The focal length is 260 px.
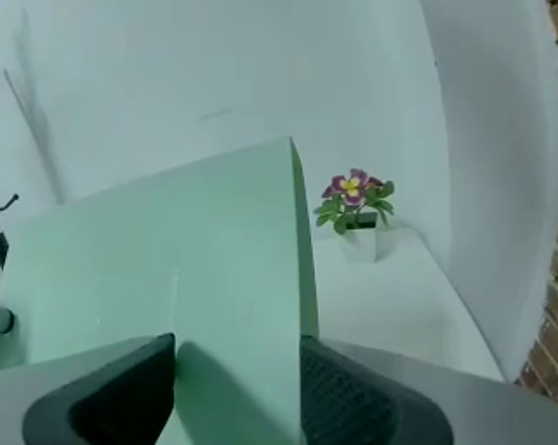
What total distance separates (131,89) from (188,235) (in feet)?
1.86

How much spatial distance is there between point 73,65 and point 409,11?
2.489 feet

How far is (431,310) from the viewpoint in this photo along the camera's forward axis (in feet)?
1.05

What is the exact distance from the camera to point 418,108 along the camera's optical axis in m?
0.39

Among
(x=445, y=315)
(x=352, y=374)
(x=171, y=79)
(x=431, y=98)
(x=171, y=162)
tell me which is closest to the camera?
(x=352, y=374)

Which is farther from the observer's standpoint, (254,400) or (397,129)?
(397,129)

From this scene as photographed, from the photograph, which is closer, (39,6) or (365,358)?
(365,358)

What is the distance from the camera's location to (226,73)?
476mm

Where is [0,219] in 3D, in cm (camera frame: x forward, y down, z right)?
(73.9, 0.5, -115.9)

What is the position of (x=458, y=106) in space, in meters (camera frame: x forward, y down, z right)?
(0.316, -0.152, 0.250)

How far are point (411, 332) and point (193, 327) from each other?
0.938 ft

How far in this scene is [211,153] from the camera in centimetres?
54.1

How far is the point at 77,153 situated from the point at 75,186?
103 mm

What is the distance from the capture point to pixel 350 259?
45.4 centimetres

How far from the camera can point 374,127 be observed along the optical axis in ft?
1.57

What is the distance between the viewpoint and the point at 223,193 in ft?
0.46

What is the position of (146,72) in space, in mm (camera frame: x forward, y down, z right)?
(488, -341, -288)

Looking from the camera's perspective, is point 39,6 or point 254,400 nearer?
point 254,400

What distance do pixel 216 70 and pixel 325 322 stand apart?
19.66 inches

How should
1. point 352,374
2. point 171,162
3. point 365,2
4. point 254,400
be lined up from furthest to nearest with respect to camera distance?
point 171,162
point 365,2
point 254,400
point 352,374

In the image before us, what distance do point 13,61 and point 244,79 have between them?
0.81m

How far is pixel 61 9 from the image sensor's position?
0.43 meters

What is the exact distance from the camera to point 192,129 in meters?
0.53
